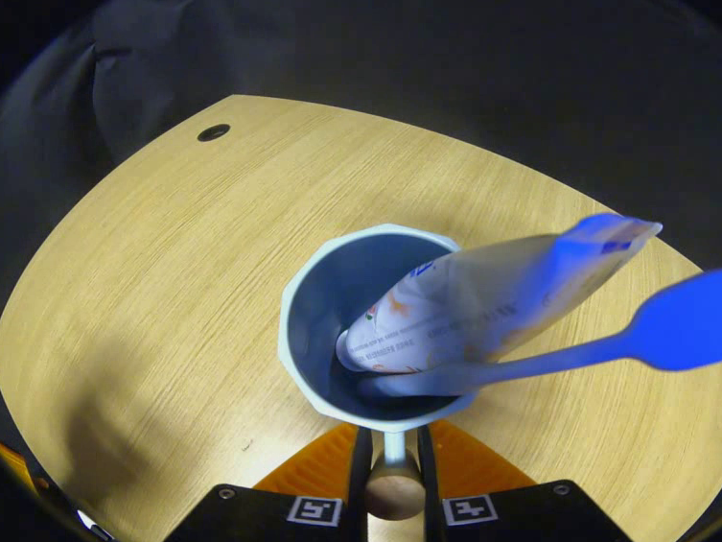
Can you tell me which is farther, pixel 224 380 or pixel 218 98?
pixel 218 98

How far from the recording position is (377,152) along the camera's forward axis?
1.155 ft

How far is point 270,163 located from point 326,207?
0.397 feet

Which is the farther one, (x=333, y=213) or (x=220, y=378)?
(x=333, y=213)

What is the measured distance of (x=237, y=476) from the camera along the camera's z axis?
171 millimetres

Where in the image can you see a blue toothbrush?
(684,322)

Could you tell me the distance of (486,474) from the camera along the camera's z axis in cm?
7.5

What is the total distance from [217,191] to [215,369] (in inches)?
9.24

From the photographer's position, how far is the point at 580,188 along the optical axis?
11.17 inches

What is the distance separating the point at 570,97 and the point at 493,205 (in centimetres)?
16.2

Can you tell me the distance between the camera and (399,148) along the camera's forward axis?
354mm

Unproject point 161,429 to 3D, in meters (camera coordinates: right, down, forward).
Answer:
(-0.175, 0.147, 0.188)

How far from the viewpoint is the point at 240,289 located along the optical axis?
26.0 centimetres

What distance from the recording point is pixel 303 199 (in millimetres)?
315

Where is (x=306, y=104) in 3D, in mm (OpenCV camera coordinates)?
(-95, -308, 430)

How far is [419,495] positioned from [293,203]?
0.30 m

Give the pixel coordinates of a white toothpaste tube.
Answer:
(489,300)

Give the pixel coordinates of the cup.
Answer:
[311, 316]

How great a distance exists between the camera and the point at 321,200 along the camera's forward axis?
0.31 meters

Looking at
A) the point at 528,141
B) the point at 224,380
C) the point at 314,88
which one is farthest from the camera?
the point at 314,88
